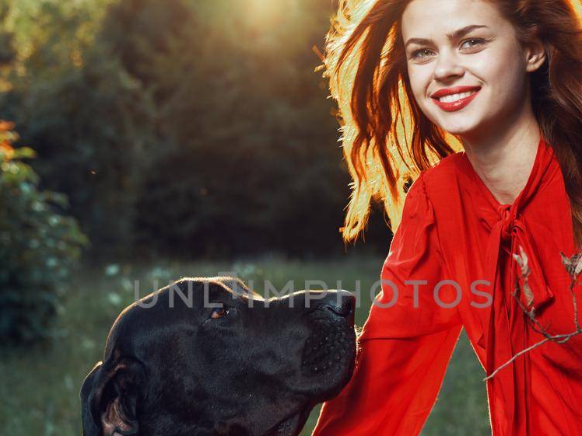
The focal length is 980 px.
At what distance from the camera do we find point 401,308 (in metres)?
2.43

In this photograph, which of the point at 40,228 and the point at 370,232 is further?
the point at 370,232

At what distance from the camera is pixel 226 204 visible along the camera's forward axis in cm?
1798

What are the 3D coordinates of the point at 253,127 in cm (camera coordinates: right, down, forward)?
(-67, -161, 1768)

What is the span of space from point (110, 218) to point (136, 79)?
315cm

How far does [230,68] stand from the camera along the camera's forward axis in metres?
17.9

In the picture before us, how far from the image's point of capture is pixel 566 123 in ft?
7.80

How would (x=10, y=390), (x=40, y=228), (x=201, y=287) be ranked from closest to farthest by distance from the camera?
(x=201, y=287)
(x=10, y=390)
(x=40, y=228)

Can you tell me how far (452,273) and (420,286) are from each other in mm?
88

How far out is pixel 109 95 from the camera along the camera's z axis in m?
15.0

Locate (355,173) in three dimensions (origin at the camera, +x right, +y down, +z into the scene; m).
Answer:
(0.19, -0.13, 2.94)

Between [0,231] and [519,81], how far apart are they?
20.2 ft

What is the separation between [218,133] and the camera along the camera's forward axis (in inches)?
695

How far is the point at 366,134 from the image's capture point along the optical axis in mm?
2889

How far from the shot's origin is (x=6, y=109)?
597 inches

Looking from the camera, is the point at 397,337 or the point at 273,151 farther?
the point at 273,151

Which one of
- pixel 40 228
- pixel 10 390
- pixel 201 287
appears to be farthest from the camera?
pixel 40 228

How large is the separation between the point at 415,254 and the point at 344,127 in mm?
616

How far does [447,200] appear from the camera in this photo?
8.22ft

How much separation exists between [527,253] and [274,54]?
51.4 feet

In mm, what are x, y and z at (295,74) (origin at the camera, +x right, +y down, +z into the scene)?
(80, -2524, 17550)

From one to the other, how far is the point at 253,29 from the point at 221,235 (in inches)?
149
